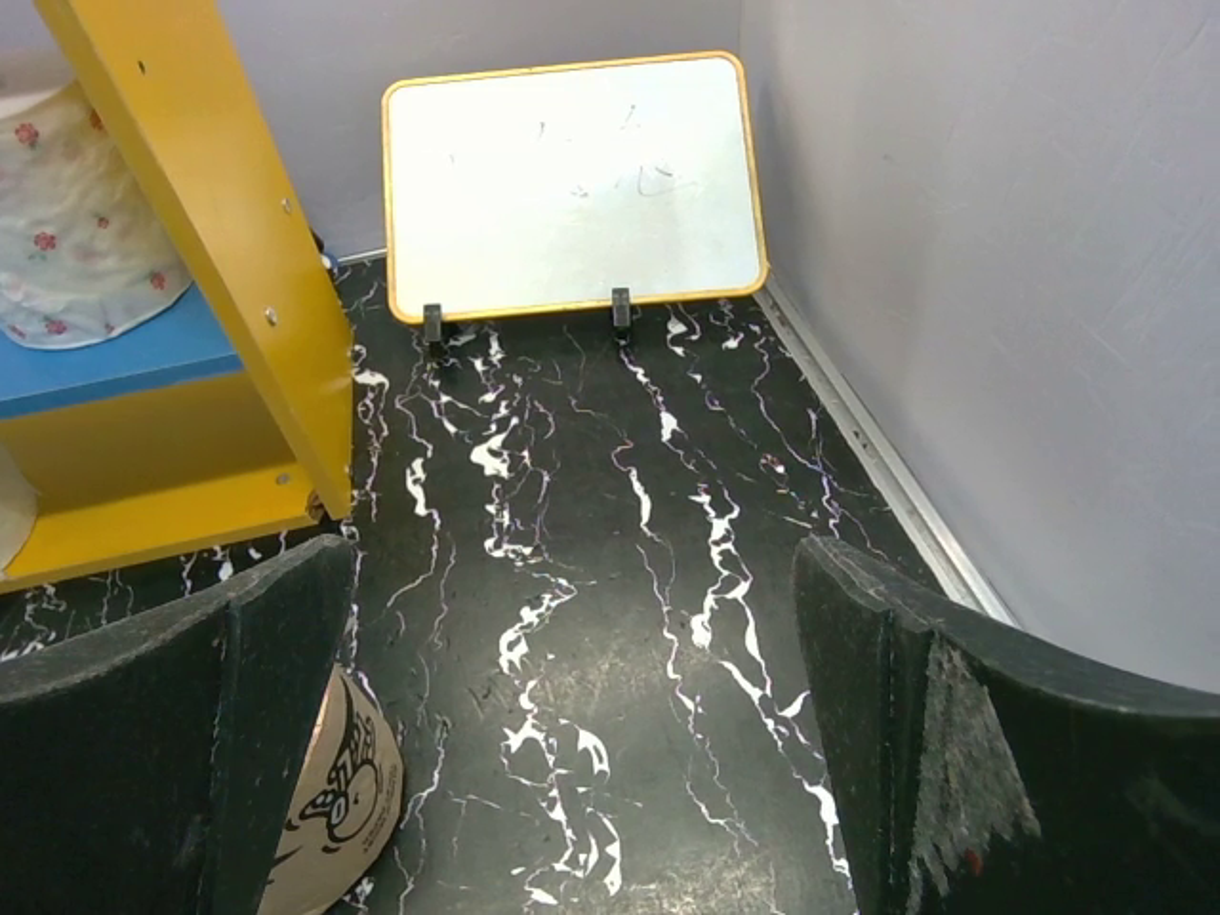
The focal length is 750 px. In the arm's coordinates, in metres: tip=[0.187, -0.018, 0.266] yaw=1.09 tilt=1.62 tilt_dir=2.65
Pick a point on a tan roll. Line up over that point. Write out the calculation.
Tan roll: pixel (353, 801)
Going straight down, the gripper lands at: (639, 878)
Error right in the image: about -0.116 m
Error up in the image: about 0.019 m
Image right, in the arm's axes = (cos(yaw), sin(yaw)) = (cos(1.09), sin(1.09)) = (0.462, 0.887)
Image up, in the arm's axes = (-sin(yaw), cos(yaw)) = (-0.887, 0.462)
Move = error right * image right + error up * image up = -0.116 * (0.462, 0.887) + 0.019 * (-0.887, 0.462) = (-0.070, -0.094) m
Target = tip + move = (0.187, -0.018) + (-0.070, -0.094) = (0.117, -0.112) m
Distance to move = sqrt((-0.070)^2 + (-0.094)^2) = 0.117 m
Lined up already (within 0.02 m)? 0.117 >= 0.02, so no
